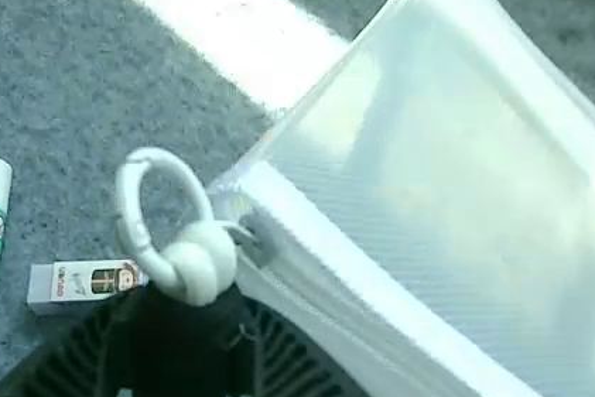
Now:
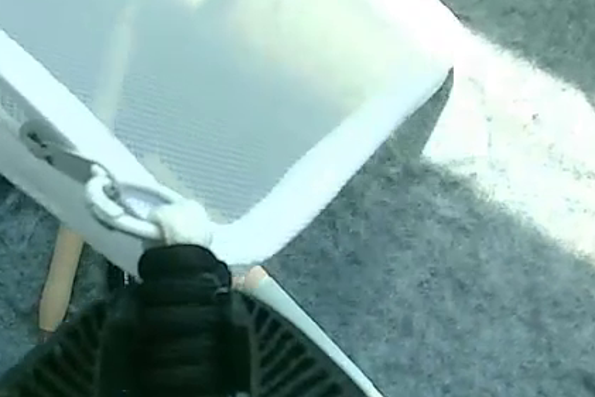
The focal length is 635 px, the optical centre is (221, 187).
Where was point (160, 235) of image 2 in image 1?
moved
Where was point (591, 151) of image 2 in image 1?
out of view
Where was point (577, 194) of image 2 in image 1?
out of view
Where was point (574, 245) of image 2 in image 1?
out of view
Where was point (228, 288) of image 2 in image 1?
on the gripper
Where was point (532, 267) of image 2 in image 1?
out of view
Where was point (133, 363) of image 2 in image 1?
on the gripper
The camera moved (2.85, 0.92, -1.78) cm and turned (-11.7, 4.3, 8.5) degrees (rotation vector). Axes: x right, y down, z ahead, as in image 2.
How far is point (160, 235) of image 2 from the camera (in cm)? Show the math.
Match in image 1: it moved, so can't triangulate
Depth by eye ≈ 13.3 cm
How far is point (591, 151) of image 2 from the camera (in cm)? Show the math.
Match in image 1: out of view, so can't triangulate
Depth by eye ≈ 27.8 cm
